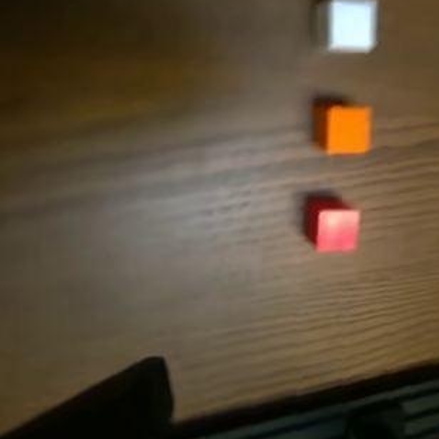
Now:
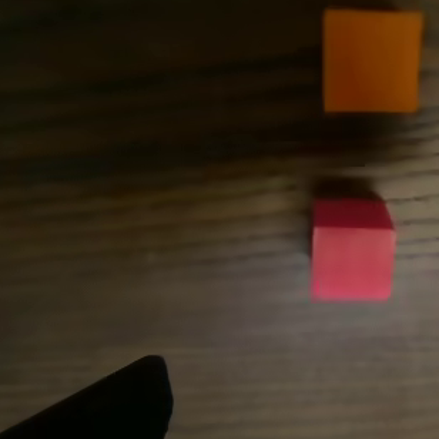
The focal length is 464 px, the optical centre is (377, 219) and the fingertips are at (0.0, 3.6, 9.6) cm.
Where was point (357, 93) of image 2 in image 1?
[342, 144]
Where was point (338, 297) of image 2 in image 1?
[329, 253]
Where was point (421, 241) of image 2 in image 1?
[364, 221]
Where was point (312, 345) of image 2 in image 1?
[304, 290]
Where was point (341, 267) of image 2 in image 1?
[334, 233]
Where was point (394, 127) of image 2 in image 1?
[348, 160]
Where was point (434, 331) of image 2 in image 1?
[371, 275]
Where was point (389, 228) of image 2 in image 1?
[356, 211]
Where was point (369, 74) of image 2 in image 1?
[349, 136]
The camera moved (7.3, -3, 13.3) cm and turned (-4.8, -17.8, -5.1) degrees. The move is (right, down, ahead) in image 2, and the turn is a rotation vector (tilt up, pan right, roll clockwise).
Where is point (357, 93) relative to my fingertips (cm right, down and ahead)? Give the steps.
In image 1: (342, 144)
Lens distortion: small
Without the rotation = (342, 144) rotated by (4.8, 17.8, 5.1) degrees = (498, 104)
Shift in x = 498 - 357 = 141 px
Pixels from centre = 498 - 377 = 121 px
Depth = (focal length × move right - pixels from centre × move ahead) / shift = (464 × 7.3 - 121 × 13.3) / 141 = (3387.2 - 1609.3) / 141 = 1777.9 / 141 = 12.6 cm
Right of the camera = (x - centre x) × depth / focal length = (357 - 377) × 12.6 / 464 = -0.5 cm
Down from the camera = (y - centre y) × depth / focal length = (93 - 219) × 12.6 / 464 = -3.4 cm
From the fingertips = (right, down, depth) - fingertips = (-0.5, -3.4, 12.6) - (0.0, 3.6, 9.6) = (-0.5, -7.0, 3.0) cm
Is that point where the fingertips would close? no
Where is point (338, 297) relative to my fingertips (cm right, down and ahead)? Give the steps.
In image 1: (329, 253)
Lens distortion: small
Without the rotation = (329, 253) rotated by (4.8, 17.8, 5.1) degrees = (473, 216)
Shift in x = 473 - 338 = 135 px
Pixels from centre = 473 - 377 = 96 px
Depth = (focal length × move right - pixels from centre × move ahead) / shift = (464 × 7.3 - 96 × 13.3) / 135 = (3387.2 - 1276.8) / 135 = 2110.4 / 135 = 15.6 cm
Right of the camera = (x - centre x) × depth / focal length = (338 - 377) × 15.6 / 464 = -1.3 cm
Down from the camera = (y - centre y) × depth / focal length = (297 - 219) × 15.6 / 464 = 2.6 cm
From the fingertips = (right, down, depth) - fingertips = (-1.3, 2.6, 15.6) - (0.0, 3.6, 9.6) = (-1.3, -1.0, 6.0) cm
Is that point where the fingertips would close? no
